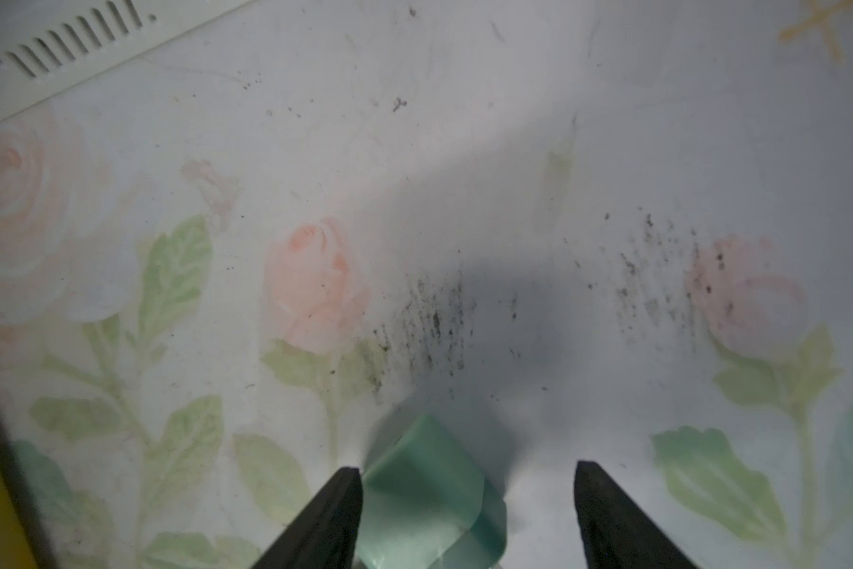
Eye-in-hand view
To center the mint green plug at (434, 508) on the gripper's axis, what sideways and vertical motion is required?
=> left 0.8 cm, down 1.1 cm
